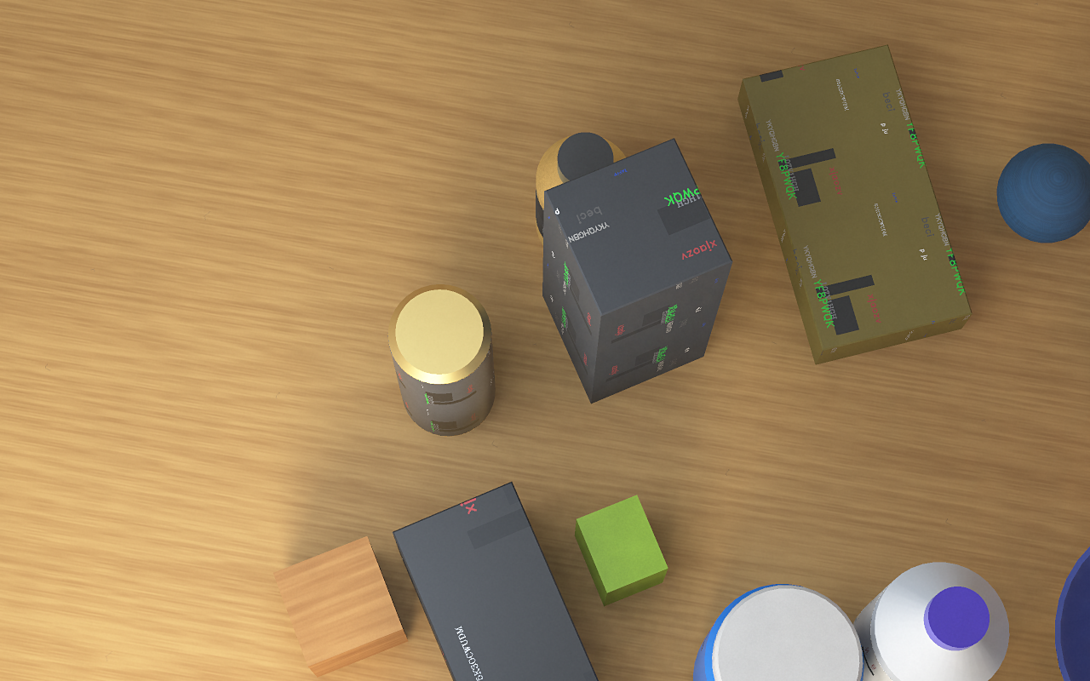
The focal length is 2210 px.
Operator: What's the distance from my viewpoint to the cube at [340, 607]? Reply in plain English.
Robot: The distance between the lens and the cube at [340, 607] is 46.3 inches.
Operator: How far is the block at [620, 550] from where the picture was taken? Reply in plain English.
Robot: Relative to the camera, the block at [620, 550] sits at a depth of 46.7 inches.
Operator: Is the box at [852, 204] more in the foreground than the spot at [588, 204]? Return a boolean.
Robot: false
Operator: please estimate depth for the spot at [429, 365]
Reply in plain English.
Robot: The depth of the spot at [429, 365] is 44.4 inches.
